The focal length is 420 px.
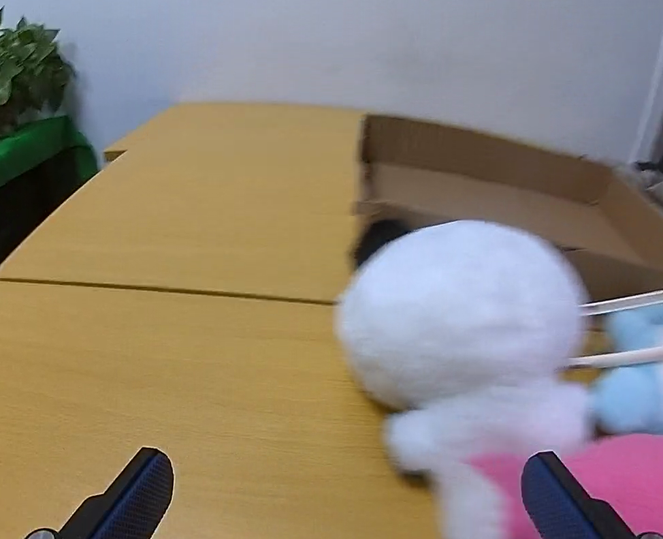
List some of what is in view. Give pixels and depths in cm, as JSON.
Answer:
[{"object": "open cardboard box", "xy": [519, 196], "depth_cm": 58.9}, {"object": "yellow wooden counter", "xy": [180, 373], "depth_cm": 28.0}, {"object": "white panda plush", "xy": [459, 320], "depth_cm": 20.9}]

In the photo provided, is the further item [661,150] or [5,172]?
[661,150]

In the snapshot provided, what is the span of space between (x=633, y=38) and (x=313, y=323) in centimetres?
115.4

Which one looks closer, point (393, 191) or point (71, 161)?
point (393, 191)

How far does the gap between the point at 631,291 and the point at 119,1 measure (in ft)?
3.493

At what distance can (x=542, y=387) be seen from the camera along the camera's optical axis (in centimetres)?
20.8

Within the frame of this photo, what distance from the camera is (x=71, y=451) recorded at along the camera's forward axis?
0.704 ft

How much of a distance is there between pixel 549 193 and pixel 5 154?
111.9 centimetres

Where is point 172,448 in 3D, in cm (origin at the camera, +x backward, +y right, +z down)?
(-22.9, -9.9, 10.7)

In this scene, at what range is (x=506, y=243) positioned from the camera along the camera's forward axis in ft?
0.748

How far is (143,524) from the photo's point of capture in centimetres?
8.2

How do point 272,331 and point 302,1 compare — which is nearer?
point 272,331

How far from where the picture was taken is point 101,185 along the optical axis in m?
0.539

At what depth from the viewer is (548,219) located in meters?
0.540

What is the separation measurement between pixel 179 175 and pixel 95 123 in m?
0.548

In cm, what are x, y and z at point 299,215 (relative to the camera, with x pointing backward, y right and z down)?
(-48.2, -3.6, -6.2)

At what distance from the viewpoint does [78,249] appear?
1.318ft

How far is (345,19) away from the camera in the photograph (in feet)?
2.640
